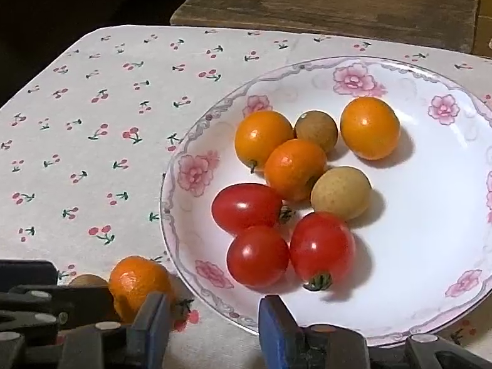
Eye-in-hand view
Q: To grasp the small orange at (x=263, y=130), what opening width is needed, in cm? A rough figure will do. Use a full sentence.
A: The true width of the small orange at (x=263, y=130) is 3 cm.
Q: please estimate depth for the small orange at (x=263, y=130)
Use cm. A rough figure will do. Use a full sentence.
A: In camera coordinates, the small orange at (x=263, y=130) has a depth of 25 cm.
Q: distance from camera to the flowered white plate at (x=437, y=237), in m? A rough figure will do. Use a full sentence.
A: In camera coordinates, the flowered white plate at (x=437, y=237) has a depth of 0.21 m.
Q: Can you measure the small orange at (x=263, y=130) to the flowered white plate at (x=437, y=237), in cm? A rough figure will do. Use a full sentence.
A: The Euclidean distance from the small orange at (x=263, y=130) to the flowered white plate at (x=437, y=237) measures 11 cm.
